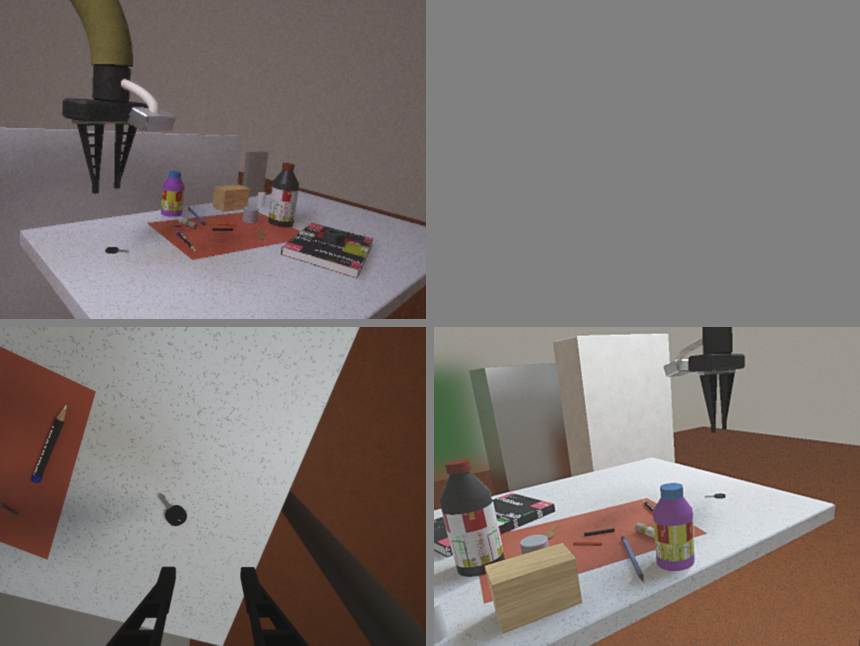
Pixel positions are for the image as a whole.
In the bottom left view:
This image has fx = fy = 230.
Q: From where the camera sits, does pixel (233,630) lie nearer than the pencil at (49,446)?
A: Nope
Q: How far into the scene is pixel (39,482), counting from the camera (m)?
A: The depth is 0.241m.
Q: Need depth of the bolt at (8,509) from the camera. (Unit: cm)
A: I'd estimate 25.2cm.
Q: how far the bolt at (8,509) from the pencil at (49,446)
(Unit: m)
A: ~0.094m
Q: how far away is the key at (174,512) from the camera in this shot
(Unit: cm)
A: The camera is 25.0cm from the key at (174,512).
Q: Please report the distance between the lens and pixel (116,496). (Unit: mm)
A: I'd estimate 250mm.
